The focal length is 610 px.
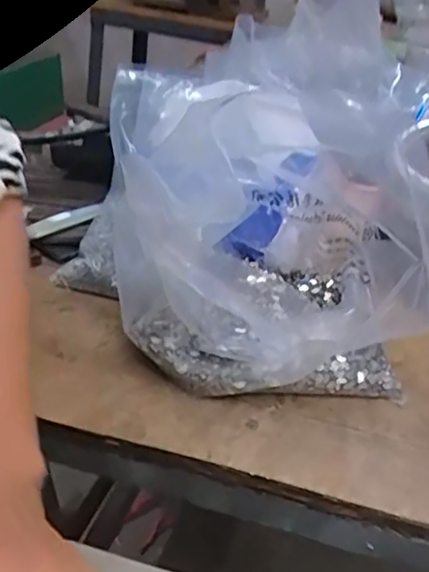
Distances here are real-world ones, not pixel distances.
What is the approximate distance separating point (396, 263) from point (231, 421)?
0.421ft

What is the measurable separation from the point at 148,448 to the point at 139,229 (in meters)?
0.167

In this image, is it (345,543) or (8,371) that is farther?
(345,543)

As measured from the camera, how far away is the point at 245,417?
0.343 metres

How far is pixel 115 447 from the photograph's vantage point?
32.9 centimetres

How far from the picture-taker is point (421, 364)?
40.1 cm

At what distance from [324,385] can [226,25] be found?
123.9 cm

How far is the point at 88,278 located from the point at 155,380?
105 mm

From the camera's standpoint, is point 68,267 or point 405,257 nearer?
point 405,257

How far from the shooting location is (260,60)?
1.473ft

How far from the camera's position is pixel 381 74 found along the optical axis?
49.6 centimetres

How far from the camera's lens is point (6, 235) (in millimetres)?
310

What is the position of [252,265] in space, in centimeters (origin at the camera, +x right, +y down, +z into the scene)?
(2.6, -1.4, 41.5)

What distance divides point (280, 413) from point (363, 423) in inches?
1.89

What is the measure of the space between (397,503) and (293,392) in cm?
8.7

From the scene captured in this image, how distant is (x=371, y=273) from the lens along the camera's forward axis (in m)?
0.373

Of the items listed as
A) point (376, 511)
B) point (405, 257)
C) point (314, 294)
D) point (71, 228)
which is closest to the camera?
point (376, 511)

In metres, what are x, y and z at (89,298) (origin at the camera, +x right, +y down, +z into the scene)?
(-0.088, 0.009, 0.433)

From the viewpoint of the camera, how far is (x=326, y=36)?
0.463m

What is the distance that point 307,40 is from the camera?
1.505 ft

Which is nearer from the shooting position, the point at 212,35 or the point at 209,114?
the point at 209,114

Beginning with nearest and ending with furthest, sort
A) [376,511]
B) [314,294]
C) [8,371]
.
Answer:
1. [8,371]
2. [376,511]
3. [314,294]

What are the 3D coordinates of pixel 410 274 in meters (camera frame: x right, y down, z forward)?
(0.105, -0.006, 0.327)
